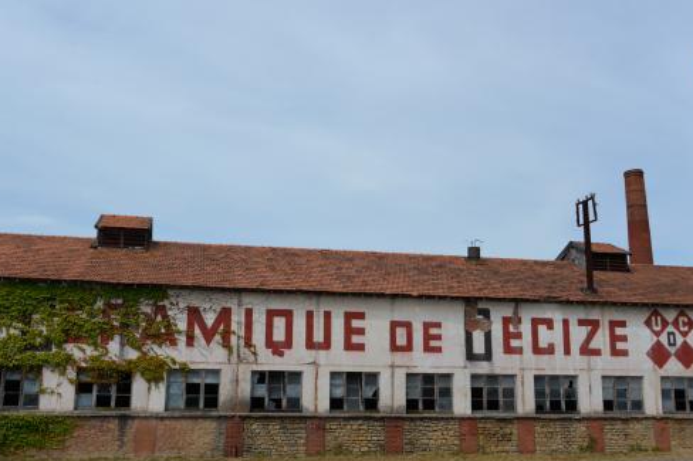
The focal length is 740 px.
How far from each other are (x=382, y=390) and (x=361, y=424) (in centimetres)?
147

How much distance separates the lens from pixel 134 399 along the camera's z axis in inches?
974

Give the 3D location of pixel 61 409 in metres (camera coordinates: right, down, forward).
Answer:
(-9.41, 5.91, 24.32)

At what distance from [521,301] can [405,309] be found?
15.0 feet

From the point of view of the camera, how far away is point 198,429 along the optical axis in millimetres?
24871

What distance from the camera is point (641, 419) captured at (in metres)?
28.5

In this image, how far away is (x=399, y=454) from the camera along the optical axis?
85.4ft

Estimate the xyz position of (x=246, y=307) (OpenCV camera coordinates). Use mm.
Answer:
(-3582, 2741, 26455)

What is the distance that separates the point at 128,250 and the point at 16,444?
8.38 m

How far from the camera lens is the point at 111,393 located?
2476cm

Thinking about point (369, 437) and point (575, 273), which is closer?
point (369, 437)

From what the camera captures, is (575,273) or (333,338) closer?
(333,338)

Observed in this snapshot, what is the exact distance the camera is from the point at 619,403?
94.7 feet

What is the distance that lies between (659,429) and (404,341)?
33.8 feet

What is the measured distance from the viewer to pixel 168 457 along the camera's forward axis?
24360 millimetres

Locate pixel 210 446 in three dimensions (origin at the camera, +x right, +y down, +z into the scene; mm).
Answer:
(-4543, 7220, 24857)

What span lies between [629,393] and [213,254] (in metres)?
17.0

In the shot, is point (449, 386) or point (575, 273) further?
point (575, 273)

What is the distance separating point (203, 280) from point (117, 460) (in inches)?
261

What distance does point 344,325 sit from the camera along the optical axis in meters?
27.1

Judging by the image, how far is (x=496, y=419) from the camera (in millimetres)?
27216
